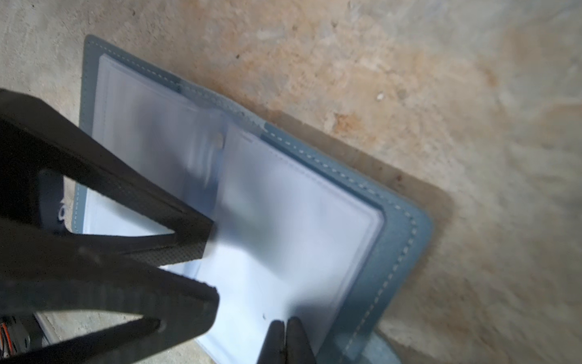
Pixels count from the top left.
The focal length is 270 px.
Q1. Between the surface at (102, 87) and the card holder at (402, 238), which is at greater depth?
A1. The surface at (102, 87).

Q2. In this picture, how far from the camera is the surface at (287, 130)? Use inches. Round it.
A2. ~4in.

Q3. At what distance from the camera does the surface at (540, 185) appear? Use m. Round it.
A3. ~0.06m.

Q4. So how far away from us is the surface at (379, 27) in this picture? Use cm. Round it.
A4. ~8cm.

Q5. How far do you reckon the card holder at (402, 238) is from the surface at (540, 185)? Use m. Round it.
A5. ~0.03m.

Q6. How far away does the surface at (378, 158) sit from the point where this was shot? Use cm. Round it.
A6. ~8cm.

